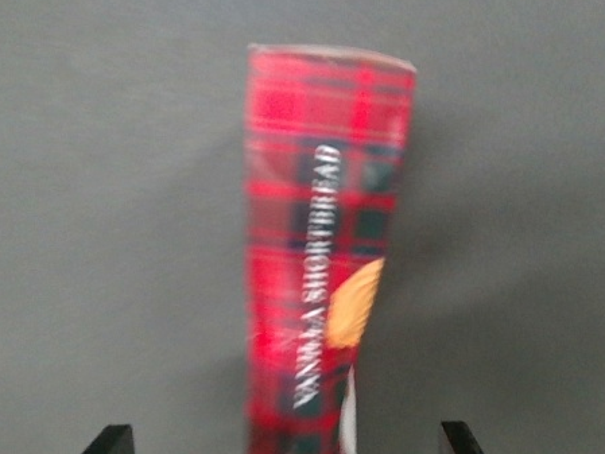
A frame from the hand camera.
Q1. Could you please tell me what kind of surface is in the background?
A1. A plain grey surface

Q2. Is the point at 314,256 farther from the camera than the point at 514,264, or is it the other way around?
A2. point at 514,264

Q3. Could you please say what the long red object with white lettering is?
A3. It is a box of vanilla shortbread.

Q4. Where along the depth axis is the tartan box at 321,280, counting from the camera in mm?
A4. 138

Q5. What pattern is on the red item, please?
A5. A tartan plaid pattern

